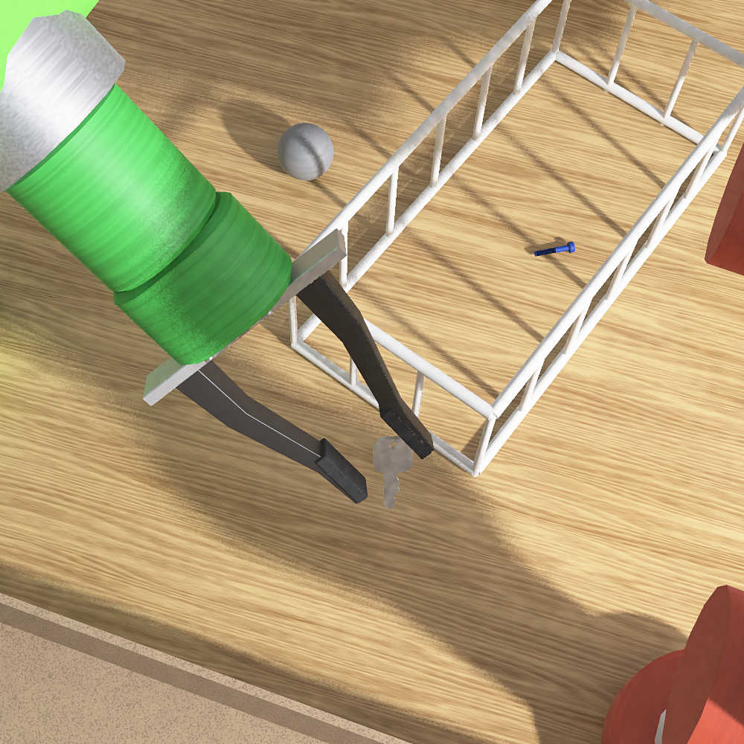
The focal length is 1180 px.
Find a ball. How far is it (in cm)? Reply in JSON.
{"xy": [305, 151], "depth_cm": 80.7}
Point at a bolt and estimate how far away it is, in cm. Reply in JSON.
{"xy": [556, 249], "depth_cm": 81.5}
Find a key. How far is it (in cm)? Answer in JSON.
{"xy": [391, 464], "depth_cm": 57.7}
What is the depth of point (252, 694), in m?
0.612
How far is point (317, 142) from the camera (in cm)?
81.0
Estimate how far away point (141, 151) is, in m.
0.471
